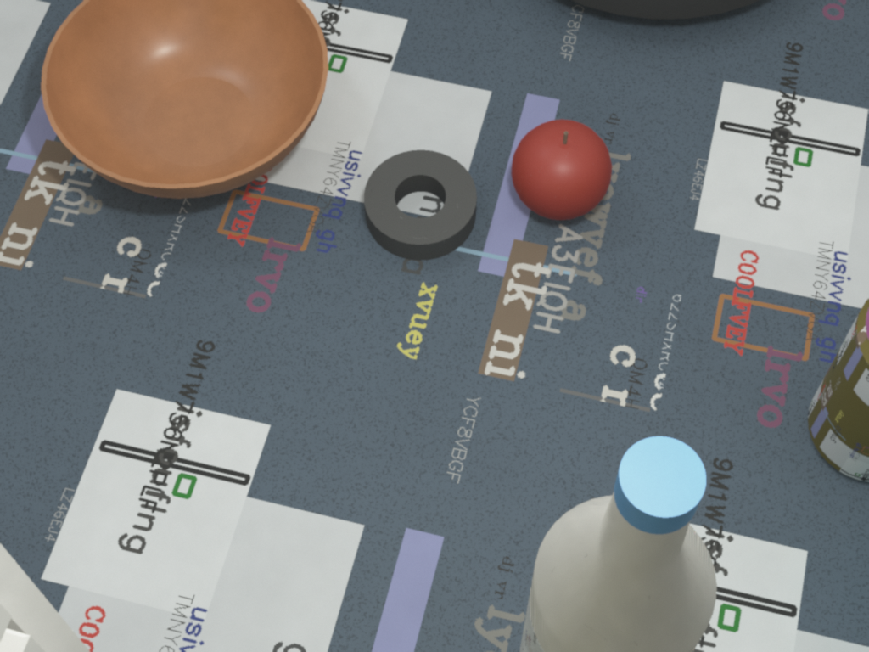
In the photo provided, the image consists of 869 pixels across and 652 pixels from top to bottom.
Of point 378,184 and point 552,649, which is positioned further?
point 378,184

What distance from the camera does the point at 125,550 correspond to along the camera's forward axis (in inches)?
31.12

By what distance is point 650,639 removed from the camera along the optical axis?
0.559 m

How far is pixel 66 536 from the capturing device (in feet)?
2.606

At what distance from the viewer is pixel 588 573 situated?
550 mm

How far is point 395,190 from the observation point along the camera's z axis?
34.64 inches

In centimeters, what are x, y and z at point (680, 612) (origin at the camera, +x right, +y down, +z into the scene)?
(9.7, 11.3, 55.6)

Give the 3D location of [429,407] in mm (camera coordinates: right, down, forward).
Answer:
(-3, 48, 831)

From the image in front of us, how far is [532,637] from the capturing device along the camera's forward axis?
2.046 ft

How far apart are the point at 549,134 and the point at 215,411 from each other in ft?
0.853

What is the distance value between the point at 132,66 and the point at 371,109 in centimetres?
16.0

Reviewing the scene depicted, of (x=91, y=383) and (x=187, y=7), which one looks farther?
(x=187, y=7)

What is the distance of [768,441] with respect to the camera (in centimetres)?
81.9

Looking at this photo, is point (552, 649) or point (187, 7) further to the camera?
point (187, 7)

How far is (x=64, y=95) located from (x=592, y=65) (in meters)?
0.346

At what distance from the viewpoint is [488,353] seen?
847 mm

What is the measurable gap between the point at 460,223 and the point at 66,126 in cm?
25.3
